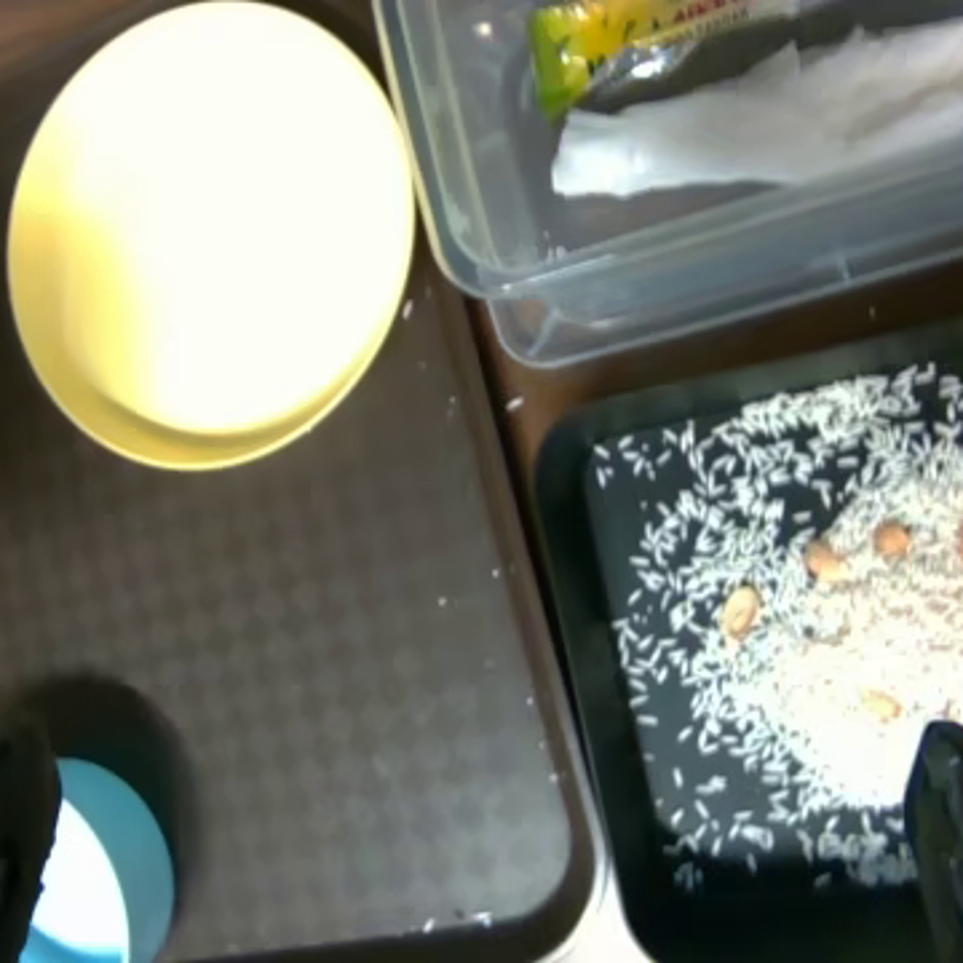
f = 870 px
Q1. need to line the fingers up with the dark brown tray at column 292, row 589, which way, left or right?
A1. Left, I think.

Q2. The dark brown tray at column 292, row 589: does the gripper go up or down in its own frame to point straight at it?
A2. Move down.

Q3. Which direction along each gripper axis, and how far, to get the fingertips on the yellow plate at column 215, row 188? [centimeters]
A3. It's 10.9 centimeters to the left, 3.1 centimeters up and 30.5 centimeters forward.

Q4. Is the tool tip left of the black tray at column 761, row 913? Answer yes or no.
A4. yes

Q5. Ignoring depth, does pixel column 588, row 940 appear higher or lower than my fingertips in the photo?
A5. Pixel column 588, row 940 is lower in the photo.

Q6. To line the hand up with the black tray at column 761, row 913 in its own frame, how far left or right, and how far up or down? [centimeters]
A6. The sideways and vertical offset from the gripper's axis to the black tray at column 761, row 913 is 9.9 centimeters to the right and 18.8 centimeters down.

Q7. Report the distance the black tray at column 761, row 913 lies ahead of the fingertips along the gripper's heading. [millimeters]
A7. 137 millimeters along the approach axis.

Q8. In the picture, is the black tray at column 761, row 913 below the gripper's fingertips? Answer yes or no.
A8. Yes.

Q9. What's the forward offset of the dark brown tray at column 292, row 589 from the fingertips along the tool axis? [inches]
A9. The dark brown tray at column 292, row 589 is 9.0 inches ahead.

